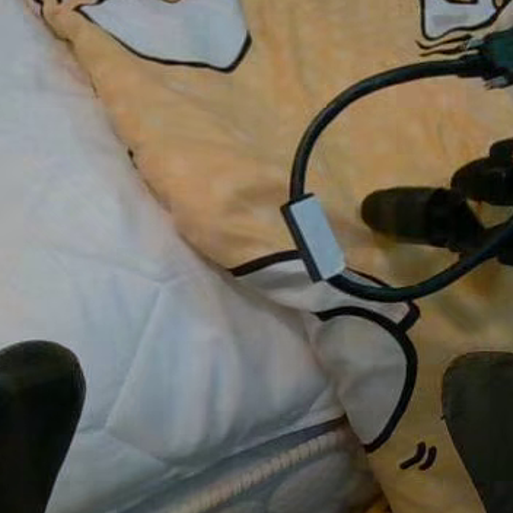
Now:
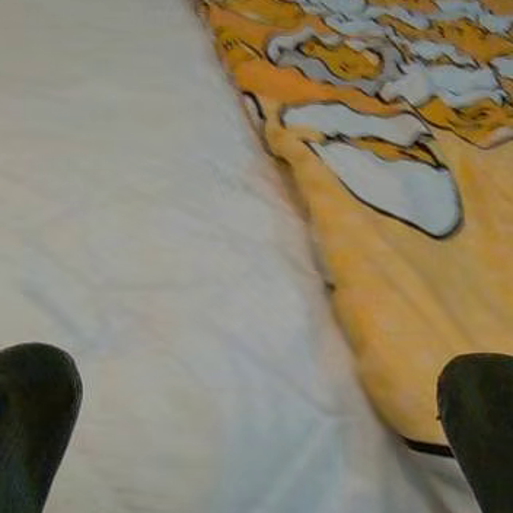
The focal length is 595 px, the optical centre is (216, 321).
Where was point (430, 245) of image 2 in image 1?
[219, 79]
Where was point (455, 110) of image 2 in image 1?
out of view
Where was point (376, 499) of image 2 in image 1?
[228, 337]
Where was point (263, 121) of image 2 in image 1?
[40, 5]
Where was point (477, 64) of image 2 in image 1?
out of view
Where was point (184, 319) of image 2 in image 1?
[3, 242]
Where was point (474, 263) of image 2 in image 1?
[269, 82]
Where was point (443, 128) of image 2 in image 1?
out of view
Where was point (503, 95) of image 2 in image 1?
out of view
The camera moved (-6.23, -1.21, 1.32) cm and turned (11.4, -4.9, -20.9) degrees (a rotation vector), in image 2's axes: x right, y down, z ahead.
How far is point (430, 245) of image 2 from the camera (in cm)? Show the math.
Match in image 1: (219, 79)
Lens distortion: small
Corrected for the turn = (219, 79) rotated by (-11.4, 4.9, 20.9) degrees = (329, 229)
Parallax in x = 329 - 430 = -101 px
Pixels from centre = 329 - 216 = 113 px
Depth = (focal length * move right - pixels from centre * move ahead) / parallax = (595 * (-6.23) - 113 * 1.32) / (-101) = (-3706.85 - 149.16) / (-101) = -3856.01 / (-101) = 38.2 cm
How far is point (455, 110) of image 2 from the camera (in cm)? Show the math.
Match in image 1: out of view, so can't triangulate
Depth ~ 61.4 cm
